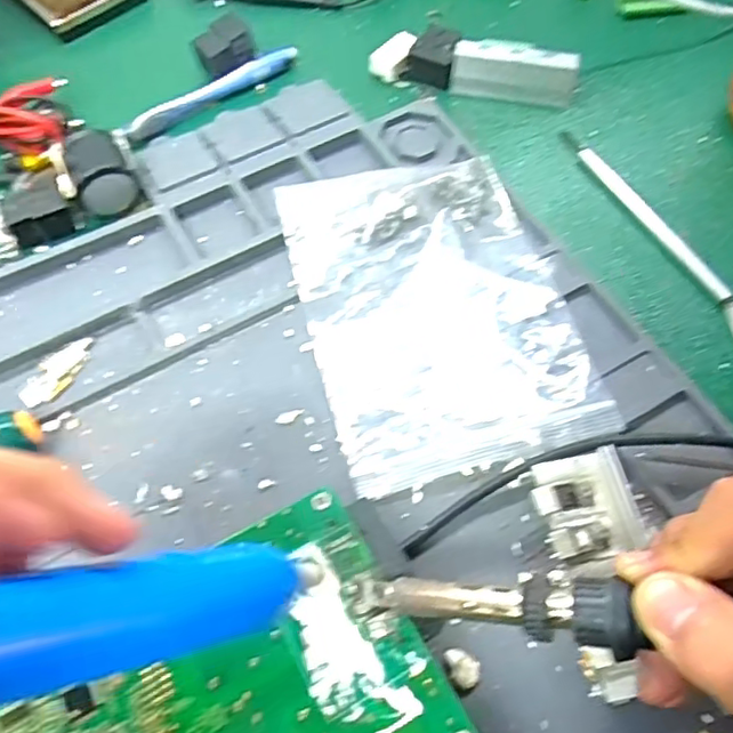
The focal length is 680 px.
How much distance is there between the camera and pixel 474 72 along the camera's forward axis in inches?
15.74

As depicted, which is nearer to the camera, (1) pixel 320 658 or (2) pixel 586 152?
(1) pixel 320 658

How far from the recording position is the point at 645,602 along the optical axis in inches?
7.39

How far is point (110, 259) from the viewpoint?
1.160 feet

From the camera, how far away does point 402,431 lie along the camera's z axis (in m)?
0.30

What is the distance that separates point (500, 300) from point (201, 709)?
0.22 meters

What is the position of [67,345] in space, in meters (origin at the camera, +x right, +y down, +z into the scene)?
(-0.143, -0.010, 0.327)

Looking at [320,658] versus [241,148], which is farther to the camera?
[241,148]

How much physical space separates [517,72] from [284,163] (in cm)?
14.5

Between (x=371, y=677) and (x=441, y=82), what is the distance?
1.098ft

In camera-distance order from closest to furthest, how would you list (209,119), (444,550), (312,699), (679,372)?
1. (312,699)
2. (444,550)
3. (679,372)
4. (209,119)

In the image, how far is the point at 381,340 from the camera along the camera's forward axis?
0.33 metres

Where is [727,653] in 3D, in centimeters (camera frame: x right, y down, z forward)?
(9.0, 7.1, 17.0)

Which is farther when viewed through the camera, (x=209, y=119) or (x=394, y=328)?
(x=209, y=119)

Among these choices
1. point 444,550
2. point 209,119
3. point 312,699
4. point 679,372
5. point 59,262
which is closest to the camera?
point 312,699

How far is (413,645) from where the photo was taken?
0.23m

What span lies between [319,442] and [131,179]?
17.5 cm

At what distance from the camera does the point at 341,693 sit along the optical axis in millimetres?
224

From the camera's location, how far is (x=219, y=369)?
32.3 cm

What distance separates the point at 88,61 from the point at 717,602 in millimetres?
456

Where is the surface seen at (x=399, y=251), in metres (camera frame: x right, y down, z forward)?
(0.017, -0.059, 0.351)

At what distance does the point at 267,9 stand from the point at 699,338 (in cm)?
34.0

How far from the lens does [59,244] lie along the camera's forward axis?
357 mm
